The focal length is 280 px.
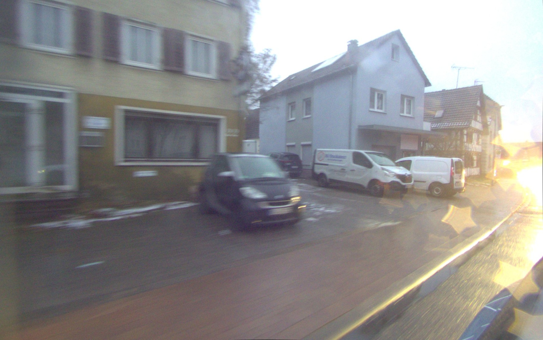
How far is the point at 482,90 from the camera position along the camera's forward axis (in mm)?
27357

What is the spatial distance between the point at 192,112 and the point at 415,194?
10.2m

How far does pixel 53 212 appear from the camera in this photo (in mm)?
5695

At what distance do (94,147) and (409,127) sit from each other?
15.7 meters

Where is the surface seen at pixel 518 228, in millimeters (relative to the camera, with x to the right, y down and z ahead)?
(6216, 1464, 6958)

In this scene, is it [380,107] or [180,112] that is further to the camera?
[380,107]

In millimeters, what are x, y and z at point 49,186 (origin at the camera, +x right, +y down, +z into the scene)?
(-5252, 451, 6751)

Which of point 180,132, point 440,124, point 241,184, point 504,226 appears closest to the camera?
point 241,184

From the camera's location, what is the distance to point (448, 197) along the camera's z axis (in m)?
12.3

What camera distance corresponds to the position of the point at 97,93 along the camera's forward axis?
7.60m

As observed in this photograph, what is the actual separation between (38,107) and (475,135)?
3275 centimetres

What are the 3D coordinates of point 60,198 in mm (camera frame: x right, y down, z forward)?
(-4394, 653, 5941)

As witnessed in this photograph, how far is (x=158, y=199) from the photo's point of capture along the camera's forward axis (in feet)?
27.3

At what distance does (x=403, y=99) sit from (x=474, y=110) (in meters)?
12.4

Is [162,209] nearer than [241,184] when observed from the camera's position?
No

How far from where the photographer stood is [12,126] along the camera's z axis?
786cm

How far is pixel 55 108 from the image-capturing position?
8.33m

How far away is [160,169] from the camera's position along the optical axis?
27.9 ft

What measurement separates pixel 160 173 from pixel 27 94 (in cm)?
355

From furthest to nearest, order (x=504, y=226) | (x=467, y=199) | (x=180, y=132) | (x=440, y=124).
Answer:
(x=440, y=124) → (x=467, y=199) → (x=180, y=132) → (x=504, y=226)

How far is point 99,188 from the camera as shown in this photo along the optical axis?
766 cm

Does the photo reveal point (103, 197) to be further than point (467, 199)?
No

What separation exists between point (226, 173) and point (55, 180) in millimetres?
4402
